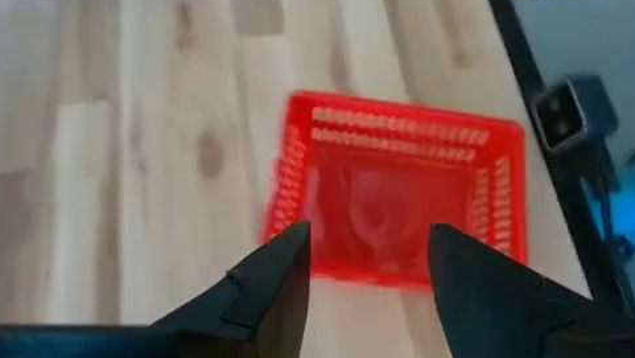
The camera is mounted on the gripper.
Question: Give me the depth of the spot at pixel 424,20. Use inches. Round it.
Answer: It's 14 in away.

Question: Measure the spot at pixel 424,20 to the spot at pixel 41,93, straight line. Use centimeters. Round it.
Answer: Roughly 32 cm.

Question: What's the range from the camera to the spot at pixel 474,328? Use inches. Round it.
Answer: The camera is 3 in from the spot at pixel 474,328.

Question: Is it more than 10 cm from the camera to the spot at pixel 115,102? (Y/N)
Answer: Y.

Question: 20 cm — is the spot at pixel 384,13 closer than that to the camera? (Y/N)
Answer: N.

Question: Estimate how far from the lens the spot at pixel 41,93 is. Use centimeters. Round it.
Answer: Estimated at 34 cm.

